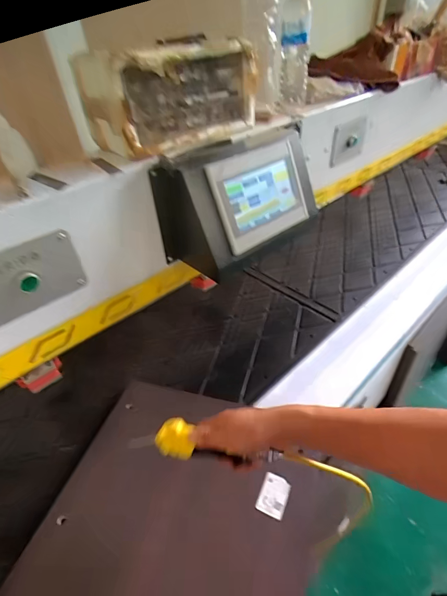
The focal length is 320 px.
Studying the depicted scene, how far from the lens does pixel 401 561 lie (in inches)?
42.47

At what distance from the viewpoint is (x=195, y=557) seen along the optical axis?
50.7 cm

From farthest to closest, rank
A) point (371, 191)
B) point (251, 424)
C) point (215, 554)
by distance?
point (371, 191), point (215, 554), point (251, 424)

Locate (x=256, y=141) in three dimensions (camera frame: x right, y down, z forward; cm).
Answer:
(5.6, -27.1, 55.7)

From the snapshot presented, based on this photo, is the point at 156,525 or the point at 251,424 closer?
the point at 251,424

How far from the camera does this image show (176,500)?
0.553m

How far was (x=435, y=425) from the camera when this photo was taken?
1.132 ft

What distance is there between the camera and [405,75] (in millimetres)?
893

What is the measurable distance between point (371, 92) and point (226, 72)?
496mm

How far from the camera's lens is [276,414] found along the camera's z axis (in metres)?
0.405

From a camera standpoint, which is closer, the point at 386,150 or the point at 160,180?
the point at 160,180

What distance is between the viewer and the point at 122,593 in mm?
470

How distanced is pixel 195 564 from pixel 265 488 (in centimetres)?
15.4

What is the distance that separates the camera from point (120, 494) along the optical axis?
0.555 meters

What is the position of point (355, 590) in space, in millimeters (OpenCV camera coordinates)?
(438, 971, 1068)

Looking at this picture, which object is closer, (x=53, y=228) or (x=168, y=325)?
(x=53, y=228)

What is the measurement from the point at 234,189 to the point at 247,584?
60.7 cm

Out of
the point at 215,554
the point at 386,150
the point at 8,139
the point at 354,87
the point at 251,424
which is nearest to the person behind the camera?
the point at 251,424

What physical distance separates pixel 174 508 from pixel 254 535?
0.138m

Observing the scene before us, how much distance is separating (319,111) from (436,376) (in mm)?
1591

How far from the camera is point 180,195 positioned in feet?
1.725

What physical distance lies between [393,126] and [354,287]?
1.656 feet

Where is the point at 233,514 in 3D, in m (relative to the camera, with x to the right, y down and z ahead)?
(0.017, 0.366, 0.543)
